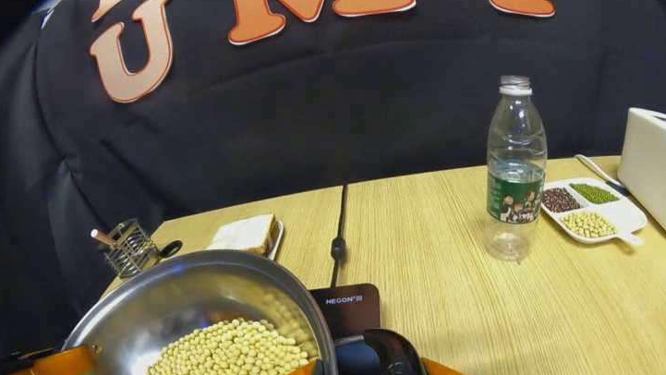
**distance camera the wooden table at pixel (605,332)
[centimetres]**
Approx. 15.5 centimetres.

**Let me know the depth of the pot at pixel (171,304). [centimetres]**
Approx. 21.4 centimetres.

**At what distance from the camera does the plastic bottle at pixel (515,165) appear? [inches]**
Approx. 9.7 inches.

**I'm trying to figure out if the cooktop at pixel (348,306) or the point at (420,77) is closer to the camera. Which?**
The cooktop at pixel (348,306).

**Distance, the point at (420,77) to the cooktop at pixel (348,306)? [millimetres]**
Approx. 509 millimetres.

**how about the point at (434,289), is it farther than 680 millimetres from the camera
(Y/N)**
N.

